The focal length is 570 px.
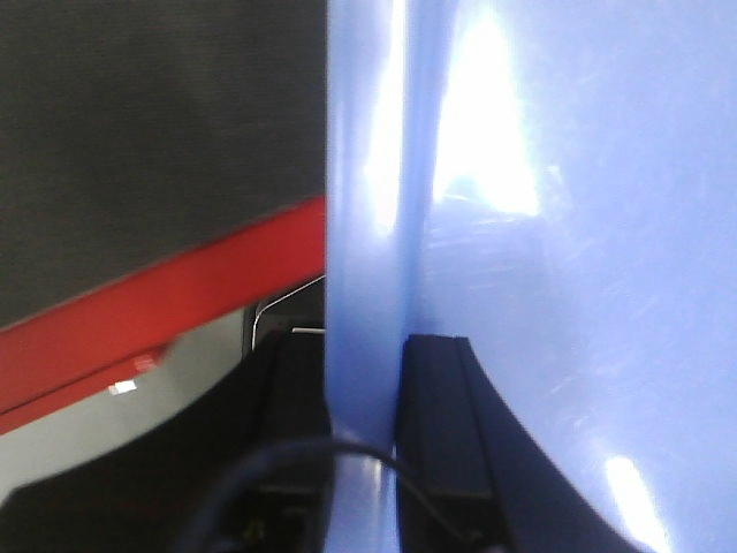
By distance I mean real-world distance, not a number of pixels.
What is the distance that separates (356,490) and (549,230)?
0.07 meters

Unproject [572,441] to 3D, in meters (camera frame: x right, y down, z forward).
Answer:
(0.060, 0.052, 0.158)

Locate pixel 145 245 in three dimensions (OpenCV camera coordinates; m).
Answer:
(-0.087, -0.002, 0.239)

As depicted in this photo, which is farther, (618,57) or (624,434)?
(624,434)

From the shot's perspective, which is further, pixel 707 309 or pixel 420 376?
pixel 707 309

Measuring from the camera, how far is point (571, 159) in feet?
0.44

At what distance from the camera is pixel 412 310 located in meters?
0.14

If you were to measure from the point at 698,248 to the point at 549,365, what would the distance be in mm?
46

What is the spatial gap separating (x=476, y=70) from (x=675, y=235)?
65mm

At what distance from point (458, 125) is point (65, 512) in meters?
0.10

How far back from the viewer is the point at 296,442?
3.11 inches

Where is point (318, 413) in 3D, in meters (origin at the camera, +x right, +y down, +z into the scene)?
(-0.005, 0.024, 0.085)

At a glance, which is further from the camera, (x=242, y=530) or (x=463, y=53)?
(x=463, y=53)

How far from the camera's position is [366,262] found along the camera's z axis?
0.339 ft

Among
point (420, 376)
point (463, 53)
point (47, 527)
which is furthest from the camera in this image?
point (463, 53)

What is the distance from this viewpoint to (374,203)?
0.10 m

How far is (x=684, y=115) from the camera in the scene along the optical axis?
0.13 meters

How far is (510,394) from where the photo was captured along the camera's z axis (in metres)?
0.15

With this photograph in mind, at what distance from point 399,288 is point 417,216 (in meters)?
0.03

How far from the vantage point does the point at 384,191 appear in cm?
10.0

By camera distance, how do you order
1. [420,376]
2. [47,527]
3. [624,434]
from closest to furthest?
1. [47,527]
2. [420,376]
3. [624,434]

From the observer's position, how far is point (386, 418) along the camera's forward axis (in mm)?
102
